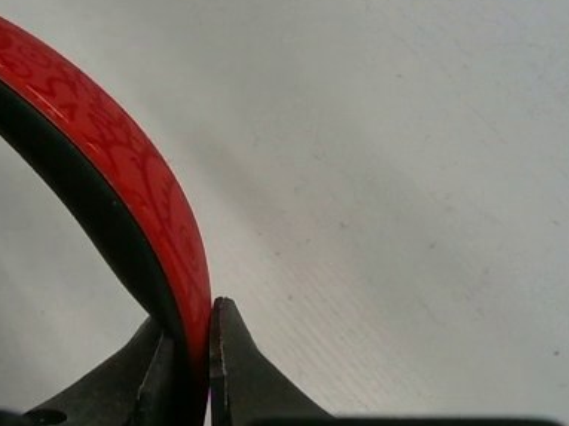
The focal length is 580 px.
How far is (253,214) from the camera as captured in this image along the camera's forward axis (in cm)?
30.8

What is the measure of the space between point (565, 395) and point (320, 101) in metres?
0.198

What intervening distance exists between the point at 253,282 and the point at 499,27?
0.204 metres

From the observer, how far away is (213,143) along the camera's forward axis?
0.315 m

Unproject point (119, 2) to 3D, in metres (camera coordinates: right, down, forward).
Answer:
(-0.094, -0.120, 0.330)

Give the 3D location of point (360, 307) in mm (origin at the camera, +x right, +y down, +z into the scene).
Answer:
(38, 49, 302)

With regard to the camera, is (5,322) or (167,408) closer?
(167,408)

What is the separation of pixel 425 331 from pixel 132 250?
22.6cm

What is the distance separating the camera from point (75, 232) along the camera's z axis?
0.968 ft

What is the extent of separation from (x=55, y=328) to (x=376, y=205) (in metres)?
0.179

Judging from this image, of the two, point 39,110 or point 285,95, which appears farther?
point 285,95

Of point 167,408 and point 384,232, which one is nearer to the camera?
point 167,408

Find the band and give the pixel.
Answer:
[75, 135]

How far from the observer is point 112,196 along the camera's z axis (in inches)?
4.01

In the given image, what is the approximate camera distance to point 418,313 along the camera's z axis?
0.304 m

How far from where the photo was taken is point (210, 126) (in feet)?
1.041

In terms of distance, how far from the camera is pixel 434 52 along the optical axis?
1.123 ft

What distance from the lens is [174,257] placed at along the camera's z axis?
0.363 feet
